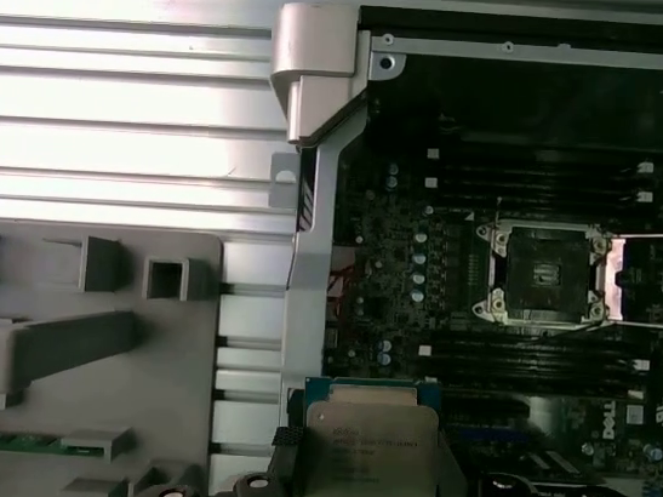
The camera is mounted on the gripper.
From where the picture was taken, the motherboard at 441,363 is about 33 centimeters away.
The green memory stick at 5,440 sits 34 centimeters from the camera.
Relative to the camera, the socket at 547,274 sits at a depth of 34 centimeters.
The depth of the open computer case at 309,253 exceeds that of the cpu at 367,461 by 6 centimeters.
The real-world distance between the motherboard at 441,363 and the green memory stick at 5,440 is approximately 31 centimeters.
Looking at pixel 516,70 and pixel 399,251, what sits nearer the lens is pixel 516,70.
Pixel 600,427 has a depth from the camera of 33 centimeters.
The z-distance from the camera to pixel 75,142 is 38 centimeters.
